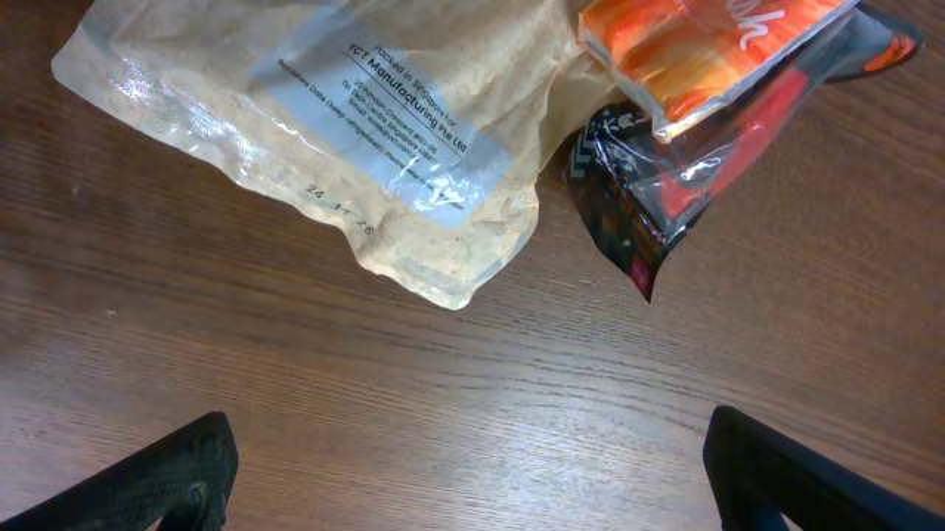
- the snack packet located at 386,111 side relative to gripper (left/right): Left.
- TCP vertical move in camera frame for the snack packet located at 386,111: Up.
- distance from camera to the snack packet located at 386,111: 13.5 cm.
